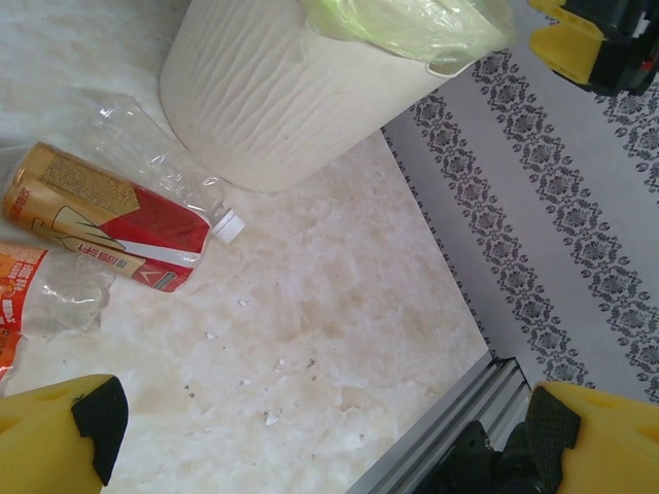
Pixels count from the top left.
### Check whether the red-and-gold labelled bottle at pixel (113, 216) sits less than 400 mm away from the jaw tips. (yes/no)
Yes

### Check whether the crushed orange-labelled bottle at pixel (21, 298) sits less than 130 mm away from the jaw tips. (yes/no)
No

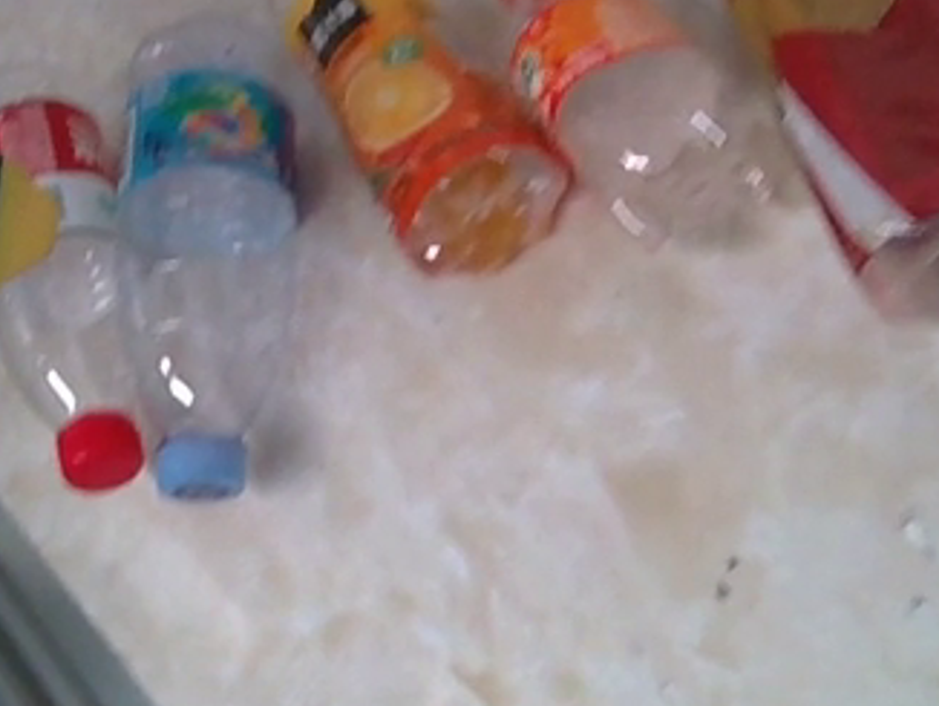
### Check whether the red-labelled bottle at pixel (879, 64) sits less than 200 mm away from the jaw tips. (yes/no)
No

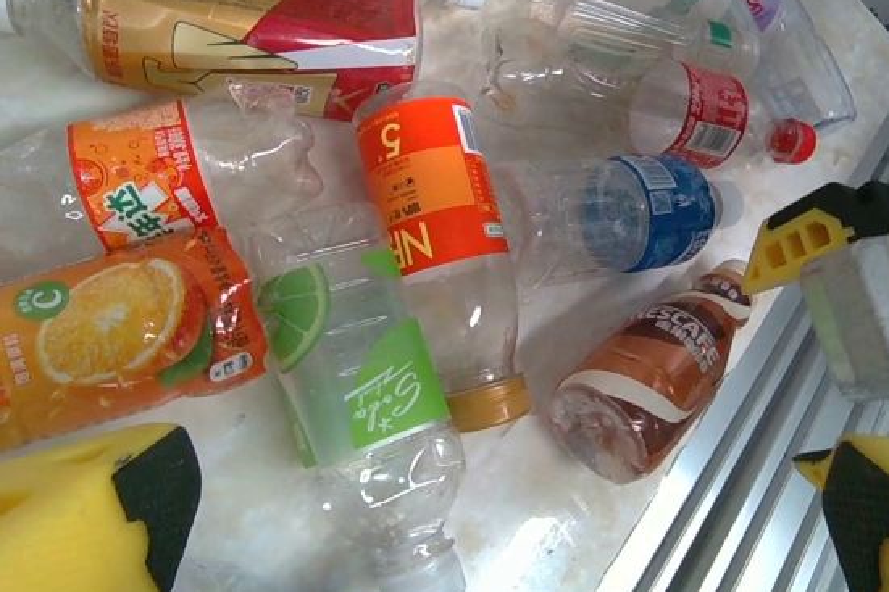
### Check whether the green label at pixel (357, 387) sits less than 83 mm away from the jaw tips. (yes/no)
No

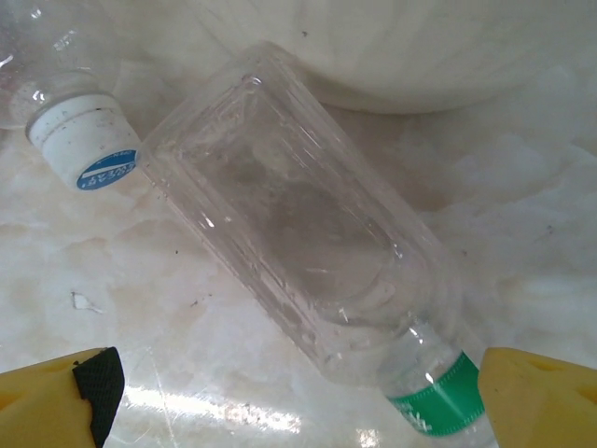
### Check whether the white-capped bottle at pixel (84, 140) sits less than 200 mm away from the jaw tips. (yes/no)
Yes

